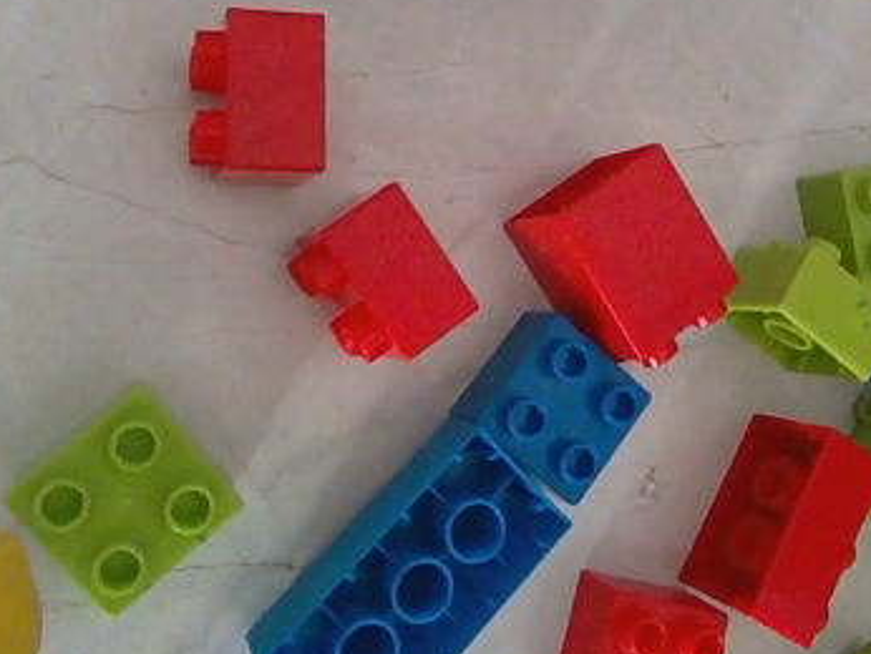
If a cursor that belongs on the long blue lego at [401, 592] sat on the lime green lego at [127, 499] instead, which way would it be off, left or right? left
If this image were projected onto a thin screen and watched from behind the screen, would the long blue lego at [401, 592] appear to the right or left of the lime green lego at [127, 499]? left
